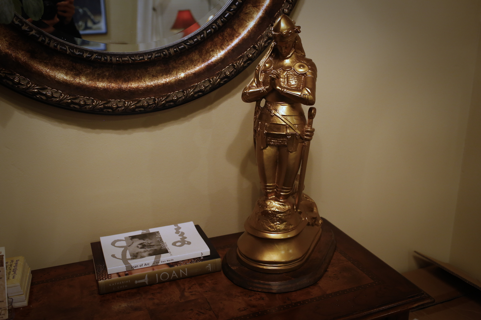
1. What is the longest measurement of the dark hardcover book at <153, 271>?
9.5 inches
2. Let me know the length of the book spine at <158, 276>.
9.4 inches
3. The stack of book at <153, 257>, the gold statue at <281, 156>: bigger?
the gold statue
